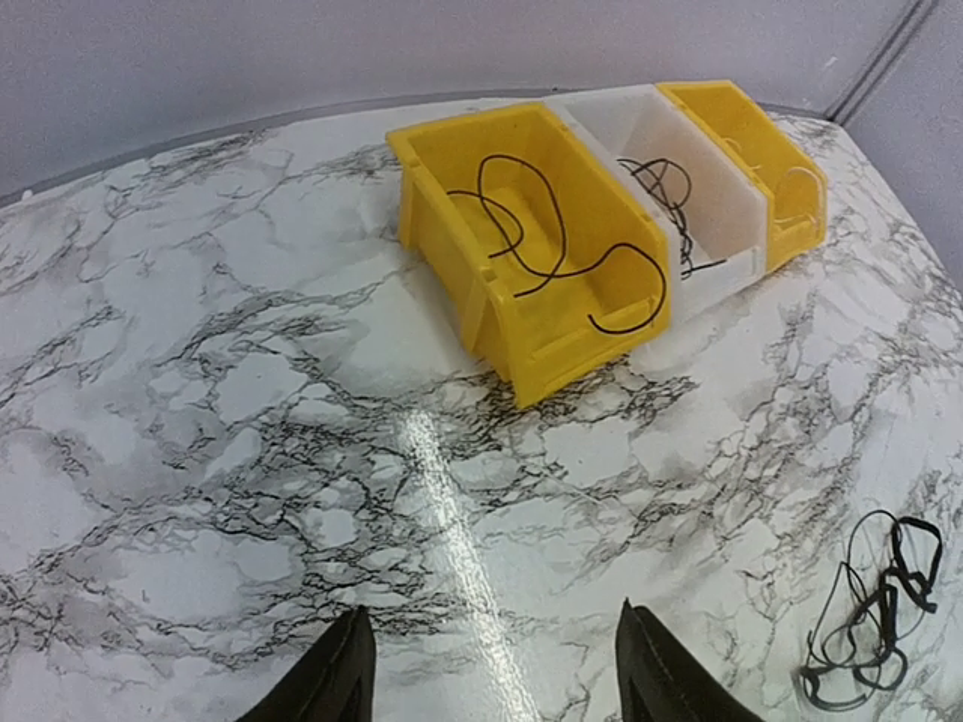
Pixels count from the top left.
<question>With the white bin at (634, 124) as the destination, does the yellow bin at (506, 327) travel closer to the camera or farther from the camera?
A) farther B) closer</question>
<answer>A</answer>
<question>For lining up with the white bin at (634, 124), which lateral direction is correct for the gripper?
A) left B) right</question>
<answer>B</answer>
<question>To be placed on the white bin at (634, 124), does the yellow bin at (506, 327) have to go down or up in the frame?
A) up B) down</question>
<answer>A</answer>
